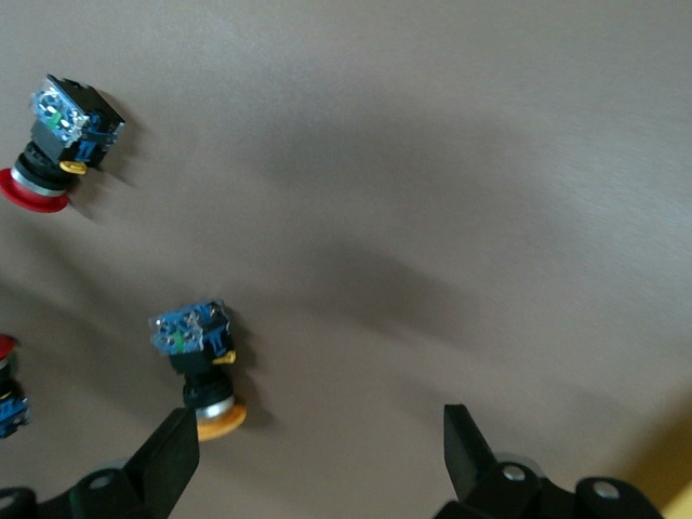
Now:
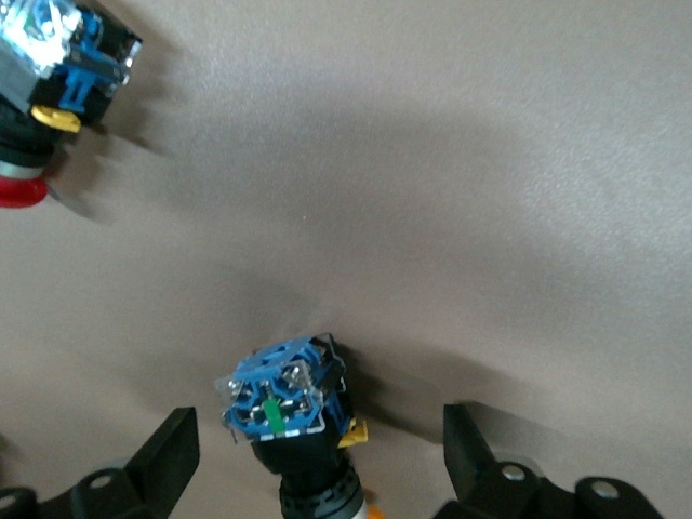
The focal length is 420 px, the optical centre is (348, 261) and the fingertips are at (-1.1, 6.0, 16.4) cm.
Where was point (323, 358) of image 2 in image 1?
[215, 313]
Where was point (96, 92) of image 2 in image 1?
[97, 149]
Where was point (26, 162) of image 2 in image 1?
[56, 188]
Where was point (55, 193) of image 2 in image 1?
[72, 202]
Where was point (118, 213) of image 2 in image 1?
[108, 218]
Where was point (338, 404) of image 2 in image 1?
[219, 340]
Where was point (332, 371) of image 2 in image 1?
[218, 321]
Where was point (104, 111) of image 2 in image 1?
[101, 159]
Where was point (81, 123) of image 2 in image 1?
[87, 168]
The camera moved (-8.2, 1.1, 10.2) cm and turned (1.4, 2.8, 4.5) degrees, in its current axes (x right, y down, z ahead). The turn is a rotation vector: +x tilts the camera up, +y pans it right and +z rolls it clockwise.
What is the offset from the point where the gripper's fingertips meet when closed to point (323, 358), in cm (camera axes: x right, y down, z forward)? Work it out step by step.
Match in image 1: (215, 313)
Lens distortion: small
With the camera's turn undone = (215, 313) rotated by (-1.4, -2.8, -4.5) degrees = (197, 336)
Disparity in x = 197 - 323 = -126 px
Pixels from centre = 197 - 348 = -151 px
Depth = (focal length * move right - pixels from centre * move ahead) / disparity = (420 * (-8.2) - (-151) * 10.2) / (-126) = (-3444 - (-1540.2)) / (-126) = -1903.8 / (-126) = 15.1 cm
Right of the camera = (x - centre x) * depth / focal length = (323 - 348) * 15.1 / 420 = -0.9 cm
Down from the camera = (y - centre y) * depth / focal length = (358 - 261) * 15.1 / 420 = 3.5 cm
Offset = (right, down, depth) - fingertips = (-0.9, 3.5, 15.1) - (-1.1, 6.0, 16.4) = (0.2, -2.5, -1.3) cm
Would closing now pinch that exact spot? no
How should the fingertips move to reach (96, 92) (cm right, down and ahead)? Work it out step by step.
Match in image 1: (97, 149)
Lens distortion: small
With the camera's turn undone = (97, 149) rotated by (-1.4, -2.8, -4.5) degrees = (62, 178)
Disparity in y = 178 - 92 = 86 px
Pixels from centre = 178 - 261 = -83 px
Depth = (focal length * move down - pixels from centre * move ahead) / disparity = (420 * 1.1 - (-83) * 10.2) / 86 = (462 - (-846.6)) / 86 = 1308.6 / 86 = 15.2 cm
Right of the camera = (x - centre x) * depth / focal length = (96 - 348) * 15.2 / 420 = -9.1 cm
Down from the camera = (y - centre y) * depth / focal length = (92 - 261) * 15.2 / 420 = -6.1 cm
Offset = (right, down, depth) - fingertips = (-9.1, -6.1, 15.2) - (-1.1, 6.0, 16.4) = (-8.0, -12.1, -1.2) cm
Would closing now pinch that exact spot? no
